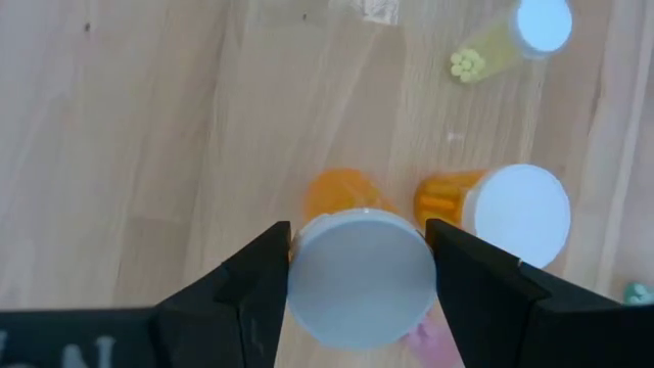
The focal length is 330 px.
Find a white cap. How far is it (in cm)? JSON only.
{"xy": [362, 275], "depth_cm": 9.5}
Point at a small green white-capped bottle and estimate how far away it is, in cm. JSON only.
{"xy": [527, 32], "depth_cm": 14.2}
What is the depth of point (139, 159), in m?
0.216
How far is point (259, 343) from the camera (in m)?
0.072
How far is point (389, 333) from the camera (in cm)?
9.8
